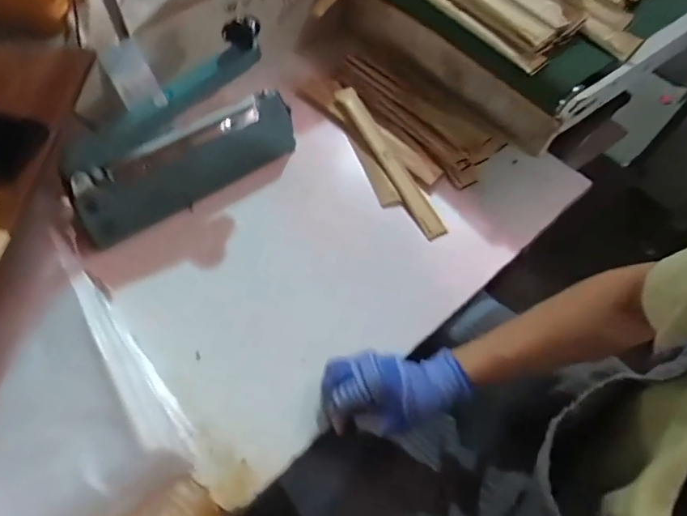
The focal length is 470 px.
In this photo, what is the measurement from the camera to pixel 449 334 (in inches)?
22.30

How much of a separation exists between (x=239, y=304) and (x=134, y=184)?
0.204 meters

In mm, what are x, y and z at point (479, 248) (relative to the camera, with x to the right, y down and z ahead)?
(176, -14, 620)

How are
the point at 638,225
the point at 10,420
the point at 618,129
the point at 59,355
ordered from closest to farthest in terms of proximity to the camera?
the point at 10,420
the point at 59,355
the point at 618,129
the point at 638,225

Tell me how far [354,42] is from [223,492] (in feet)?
2.493

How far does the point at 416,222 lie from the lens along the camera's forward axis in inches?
24.76

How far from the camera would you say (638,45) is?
0.575m

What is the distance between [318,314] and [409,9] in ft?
1.525

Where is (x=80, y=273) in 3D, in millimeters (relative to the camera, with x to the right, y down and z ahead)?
(-304, 18, 523)

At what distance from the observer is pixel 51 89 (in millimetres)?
540

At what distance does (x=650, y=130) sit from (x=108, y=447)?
1.128 metres

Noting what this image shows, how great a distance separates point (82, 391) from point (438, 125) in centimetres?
56.2

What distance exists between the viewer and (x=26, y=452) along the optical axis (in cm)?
40.7

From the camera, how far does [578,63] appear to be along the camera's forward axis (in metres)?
0.571

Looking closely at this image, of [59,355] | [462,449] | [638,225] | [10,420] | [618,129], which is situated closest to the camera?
[10,420]

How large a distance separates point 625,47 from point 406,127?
0.922 ft

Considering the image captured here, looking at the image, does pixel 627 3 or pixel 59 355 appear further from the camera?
pixel 627 3

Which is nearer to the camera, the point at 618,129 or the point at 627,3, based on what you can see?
the point at 627,3

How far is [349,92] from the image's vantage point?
0.703 m

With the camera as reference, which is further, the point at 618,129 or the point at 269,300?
the point at 618,129

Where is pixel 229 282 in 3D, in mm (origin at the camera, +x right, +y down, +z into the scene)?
(-153, 32, 618)

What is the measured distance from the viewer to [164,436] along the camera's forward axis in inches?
17.63

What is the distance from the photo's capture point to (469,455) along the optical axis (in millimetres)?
547
